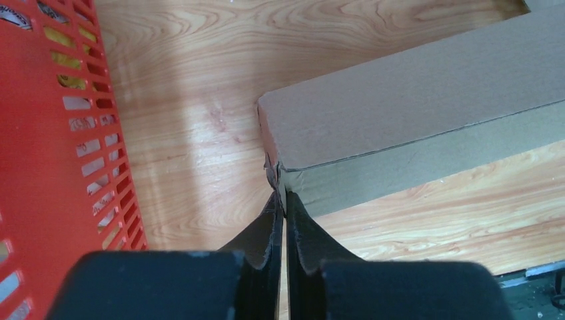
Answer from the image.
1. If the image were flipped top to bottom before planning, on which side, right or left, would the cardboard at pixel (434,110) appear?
right
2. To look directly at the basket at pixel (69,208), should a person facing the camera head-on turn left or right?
right
